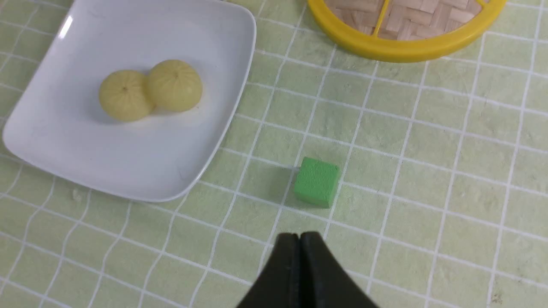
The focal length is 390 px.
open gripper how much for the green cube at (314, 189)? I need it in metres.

0.037 metres.

